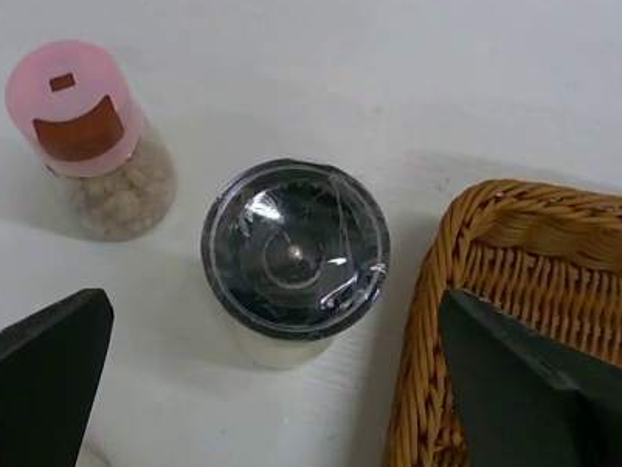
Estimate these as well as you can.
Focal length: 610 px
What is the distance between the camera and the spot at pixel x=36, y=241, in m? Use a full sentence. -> From the viewpoint of this photo, the spot at pixel x=36, y=241 is 0.322 m away.
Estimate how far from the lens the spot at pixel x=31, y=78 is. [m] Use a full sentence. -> The distance from the camera to the spot at pixel x=31, y=78 is 0.232 m.
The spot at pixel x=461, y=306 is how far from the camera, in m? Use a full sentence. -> From the lens, the spot at pixel x=461, y=306 is about 0.130 m away.
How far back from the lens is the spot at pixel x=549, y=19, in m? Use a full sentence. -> The distance from the camera to the spot at pixel x=549, y=19 is 0.394 m.
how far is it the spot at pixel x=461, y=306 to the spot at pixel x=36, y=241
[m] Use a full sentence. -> In the real scene, the spot at pixel x=461, y=306 and the spot at pixel x=36, y=241 are separated by 0.264 m, point to point.
